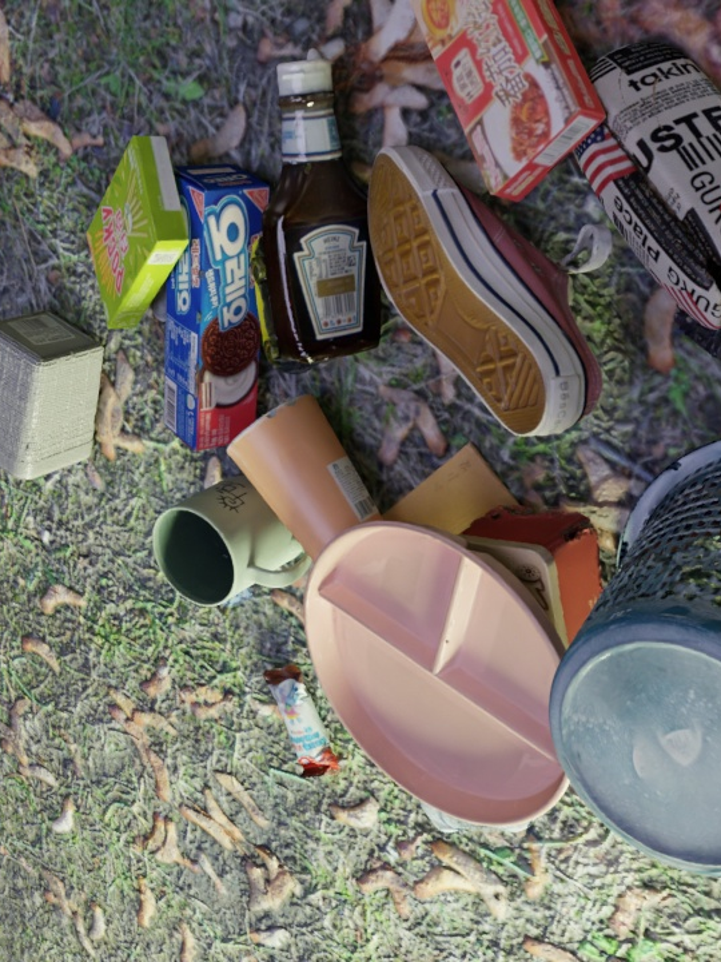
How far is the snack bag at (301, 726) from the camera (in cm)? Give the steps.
Edge pixels: (281, 666), (322, 774)
Actual size ≈ 9.9 cm
Size in pixels = √((322 - 281)² + (774 - 666)²) = 116 px
Focal length ≈ 1230 px
Depth = focal length × actual size / size in pixels = 1230 × 9.9 / 116 = 105.0 cm
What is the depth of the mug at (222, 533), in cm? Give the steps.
Edge pixels: (206, 487), (280, 587)
Actual size ≈ 9.7 cm
Size in pixels = √((280 - 206)² + (587 - 487)²) = 124 px
Depth = focal length × actual size / size in pixels = 1230 × 9.7 / 124 = 96.2 cm
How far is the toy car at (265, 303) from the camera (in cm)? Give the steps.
Edge pixels: (252, 245), (303, 370)
Actual size ≈ 9.8 cm
Size in pixels = √((303 - 252)² + (370 - 245)²) = 135 px
Depth = focal length × actual size / size in pixels = 1230 × 9.8 / 135 = 89.3 cm
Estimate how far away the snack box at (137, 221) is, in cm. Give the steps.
Edge pixels: (159, 136), (112, 329)
Actual size ≈ 14.9 cm
Size in pixels = √((159 - 112)² + (329 - 136)²) = 199 px
Depth = focal length × actual size / size in pixels = 1230 × 14.9 / 199 = 92.1 cm
